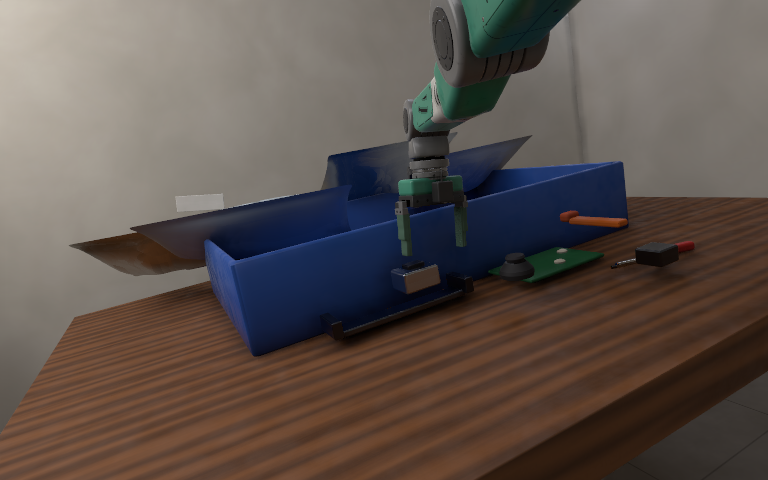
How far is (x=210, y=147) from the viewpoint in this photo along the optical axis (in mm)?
1796

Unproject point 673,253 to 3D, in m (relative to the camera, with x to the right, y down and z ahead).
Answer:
(0.503, 0.023, 0.820)

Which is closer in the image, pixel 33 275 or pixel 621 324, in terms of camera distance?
pixel 621 324

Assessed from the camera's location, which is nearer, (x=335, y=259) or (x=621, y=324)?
(x=621, y=324)

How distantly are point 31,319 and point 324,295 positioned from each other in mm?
1329

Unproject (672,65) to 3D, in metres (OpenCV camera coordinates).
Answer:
(1.288, -0.779, 2.108)

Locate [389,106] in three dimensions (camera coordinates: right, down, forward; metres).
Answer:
(0.025, -0.596, 2.107)

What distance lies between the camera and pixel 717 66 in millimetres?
1951

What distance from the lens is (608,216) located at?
1153 millimetres

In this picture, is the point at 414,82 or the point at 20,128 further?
the point at 414,82

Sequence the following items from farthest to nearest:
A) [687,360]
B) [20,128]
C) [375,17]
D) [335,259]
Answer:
[375,17] > [20,128] > [335,259] > [687,360]

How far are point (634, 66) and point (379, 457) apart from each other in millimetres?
2396

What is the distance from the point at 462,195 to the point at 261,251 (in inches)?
26.32

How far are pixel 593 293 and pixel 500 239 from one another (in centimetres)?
24.9

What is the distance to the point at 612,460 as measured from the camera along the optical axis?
0.509 m

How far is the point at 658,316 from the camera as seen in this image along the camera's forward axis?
67.8 centimetres

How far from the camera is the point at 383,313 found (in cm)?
83.5

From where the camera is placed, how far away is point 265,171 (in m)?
1.894

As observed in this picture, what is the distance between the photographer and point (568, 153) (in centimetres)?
260.5

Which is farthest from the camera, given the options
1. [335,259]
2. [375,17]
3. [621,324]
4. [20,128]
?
[375,17]

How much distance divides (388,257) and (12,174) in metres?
1.400

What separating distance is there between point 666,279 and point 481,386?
44.5 cm

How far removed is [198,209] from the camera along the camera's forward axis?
1376mm
